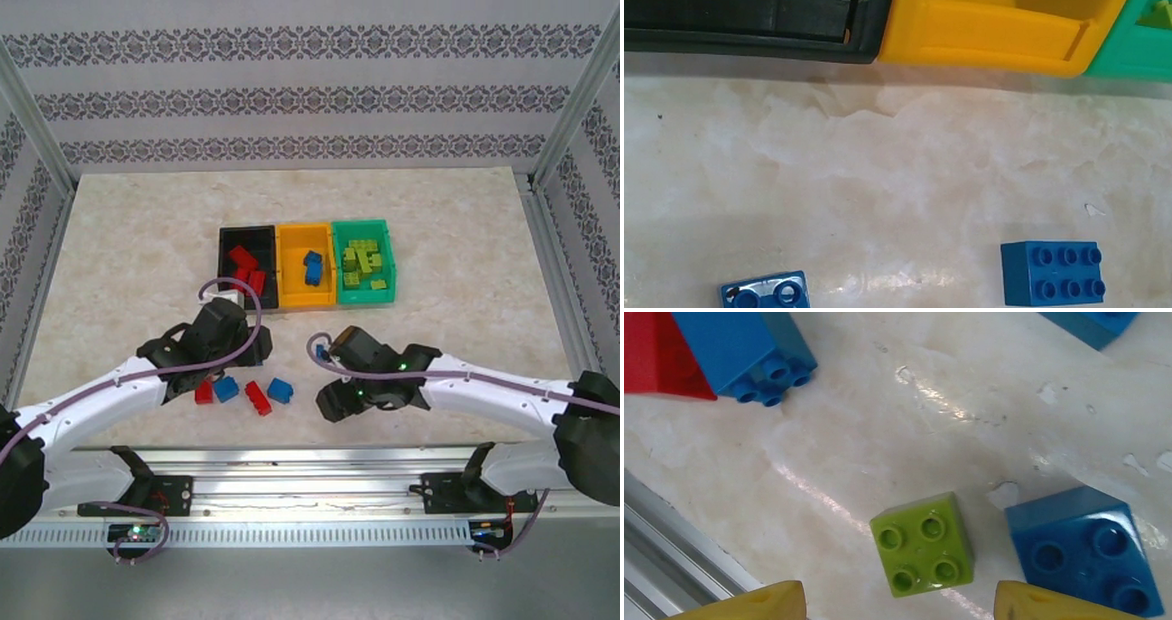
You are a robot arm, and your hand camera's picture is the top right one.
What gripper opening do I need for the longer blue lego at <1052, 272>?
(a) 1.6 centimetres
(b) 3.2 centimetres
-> b
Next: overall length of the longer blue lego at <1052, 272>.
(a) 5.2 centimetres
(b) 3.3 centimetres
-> a
